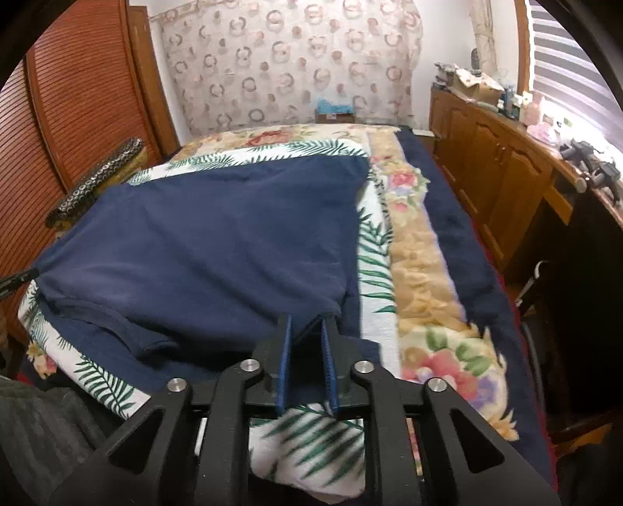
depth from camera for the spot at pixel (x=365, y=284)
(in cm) 19 cm
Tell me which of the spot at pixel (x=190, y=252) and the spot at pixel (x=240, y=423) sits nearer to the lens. The spot at pixel (x=240, y=423)
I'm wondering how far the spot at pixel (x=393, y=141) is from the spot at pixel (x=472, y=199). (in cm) 70 cm
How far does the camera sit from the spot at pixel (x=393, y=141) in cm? 109 cm
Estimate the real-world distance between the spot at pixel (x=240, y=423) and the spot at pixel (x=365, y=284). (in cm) 15 cm
